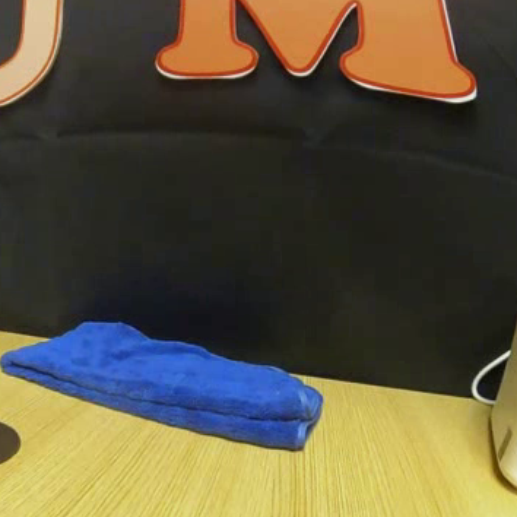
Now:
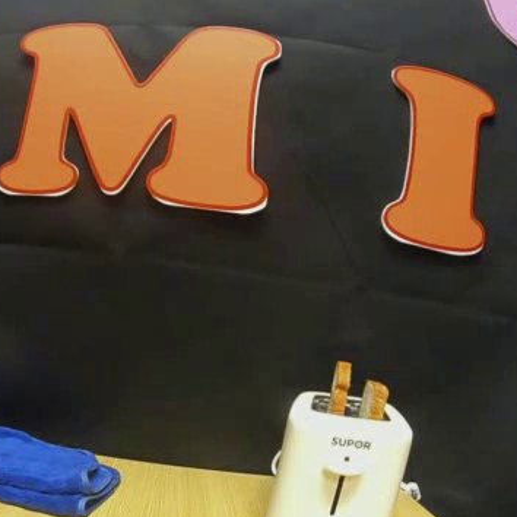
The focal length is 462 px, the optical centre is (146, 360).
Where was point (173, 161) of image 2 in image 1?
[366, 45]
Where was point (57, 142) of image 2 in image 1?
[226, 25]
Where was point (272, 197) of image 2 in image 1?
[480, 89]
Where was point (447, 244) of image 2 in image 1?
out of view
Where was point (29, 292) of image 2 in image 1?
[214, 187]
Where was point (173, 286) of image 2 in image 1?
[384, 179]
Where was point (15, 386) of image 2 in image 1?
[197, 297]
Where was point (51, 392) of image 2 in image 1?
[242, 303]
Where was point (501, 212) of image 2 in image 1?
out of view
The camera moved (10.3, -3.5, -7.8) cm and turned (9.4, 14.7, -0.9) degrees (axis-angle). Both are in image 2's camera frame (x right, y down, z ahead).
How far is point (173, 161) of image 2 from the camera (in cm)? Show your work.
In image 1: (366, 45)
Lens distortion: too large to triangulate
Estimated depth ≈ 50.3 cm
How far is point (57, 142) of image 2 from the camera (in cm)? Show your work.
In image 1: (226, 25)
Lens distortion: too large to triangulate
Estimated depth ≈ 52.0 cm
